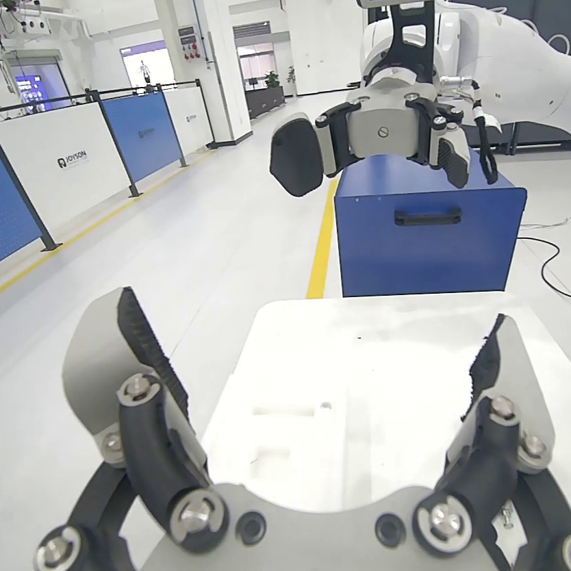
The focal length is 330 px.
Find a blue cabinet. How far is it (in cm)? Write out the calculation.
Location: (431, 238)
Edge pixels: (337, 227), (521, 219)
Apparent span = √((521 − 337)² + (227 − 219)²) = 184 px
True span ≈ 40.1 cm
Distance from the camera = focal length × true span ÷ apparent span = 330 × 40.1 ÷ 184 = 71.9 cm
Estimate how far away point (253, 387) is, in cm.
53.6
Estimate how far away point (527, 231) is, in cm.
227.8
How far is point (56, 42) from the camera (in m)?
5.33
